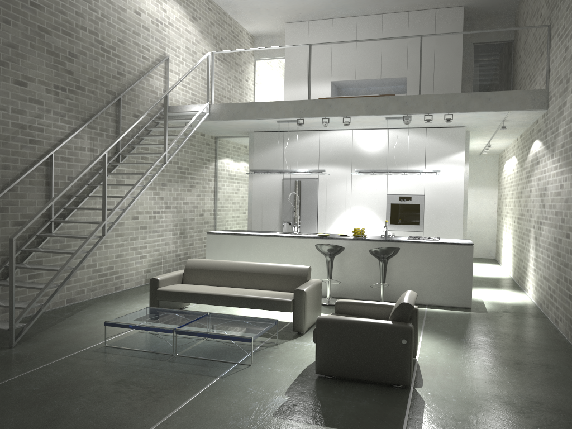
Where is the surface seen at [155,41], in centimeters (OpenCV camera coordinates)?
(-236, -314, 898)

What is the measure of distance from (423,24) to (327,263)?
269 inches

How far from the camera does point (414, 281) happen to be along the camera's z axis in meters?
7.63

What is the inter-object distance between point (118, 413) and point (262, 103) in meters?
6.24

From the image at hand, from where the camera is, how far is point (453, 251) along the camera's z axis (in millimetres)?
7448

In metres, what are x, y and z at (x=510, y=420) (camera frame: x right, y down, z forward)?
(1.64, 1.50, 3.60)

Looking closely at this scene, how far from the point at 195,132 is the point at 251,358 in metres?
6.64

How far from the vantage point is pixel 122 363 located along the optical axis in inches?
183

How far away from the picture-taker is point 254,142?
1042 centimetres

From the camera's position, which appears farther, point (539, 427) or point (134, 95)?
point (134, 95)

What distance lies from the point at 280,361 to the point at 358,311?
0.93 m

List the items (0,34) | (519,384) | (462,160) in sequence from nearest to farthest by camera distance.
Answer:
1. (519,384)
2. (0,34)
3. (462,160)

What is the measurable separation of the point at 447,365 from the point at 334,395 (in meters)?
1.42

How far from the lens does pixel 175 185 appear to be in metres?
9.77

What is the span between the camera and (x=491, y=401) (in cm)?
394

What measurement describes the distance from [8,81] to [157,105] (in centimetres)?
329

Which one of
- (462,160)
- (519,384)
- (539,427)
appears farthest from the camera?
(462,160)

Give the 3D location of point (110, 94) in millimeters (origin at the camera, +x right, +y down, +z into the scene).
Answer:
(-2770, -1895, 7835)

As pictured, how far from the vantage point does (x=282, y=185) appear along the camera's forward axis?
402 inches

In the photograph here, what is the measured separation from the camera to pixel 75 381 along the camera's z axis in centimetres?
419

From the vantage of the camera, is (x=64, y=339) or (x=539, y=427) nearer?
(x=539, y=427)

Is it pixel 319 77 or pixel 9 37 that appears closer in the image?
pixel 9 37

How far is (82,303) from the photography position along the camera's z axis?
7.22 meters
